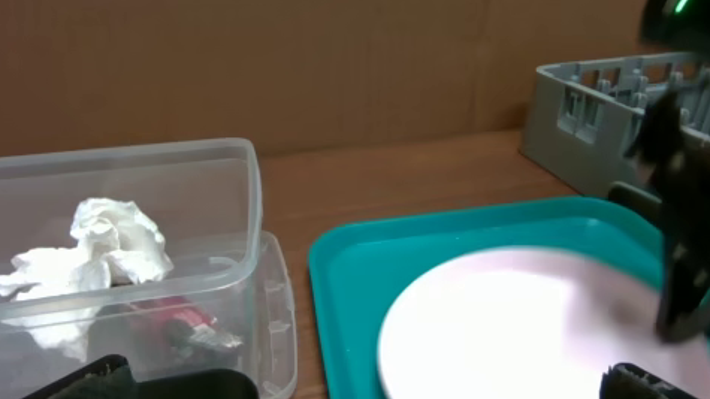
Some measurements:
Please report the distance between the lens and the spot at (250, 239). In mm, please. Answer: 260 millimetres.
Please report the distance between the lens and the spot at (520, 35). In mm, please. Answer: 614 millimetres.
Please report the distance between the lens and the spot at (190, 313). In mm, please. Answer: 236 millimetres.
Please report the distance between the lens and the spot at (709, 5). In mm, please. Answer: 206 millimetres.
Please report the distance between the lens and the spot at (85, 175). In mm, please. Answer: 372 millimetres.
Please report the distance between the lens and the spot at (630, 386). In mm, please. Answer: 84 millimetres.
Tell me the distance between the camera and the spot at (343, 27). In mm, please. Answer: 564 millimetres.
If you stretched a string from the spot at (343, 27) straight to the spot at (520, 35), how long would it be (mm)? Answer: 231 millimetres.
